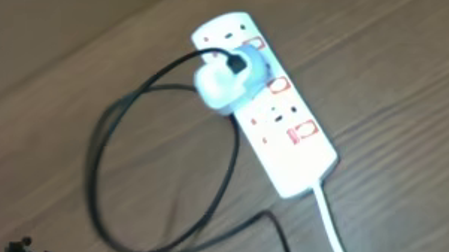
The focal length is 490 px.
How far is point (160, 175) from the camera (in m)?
0.502
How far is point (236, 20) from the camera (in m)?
0.518
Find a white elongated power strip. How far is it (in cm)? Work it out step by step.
Position in the image: (294, 149)
Edge pixels: (236, 119), (294, 85)
Span in pixels = sqrt((294 - 236)**2 + (119 - 85)**2) = 67 px
True span ~ 6.7 cm
Depth = focal length * true span / span in pixels = 490 * 6.7 / 67 = 49.0 cm
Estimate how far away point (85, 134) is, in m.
0.533
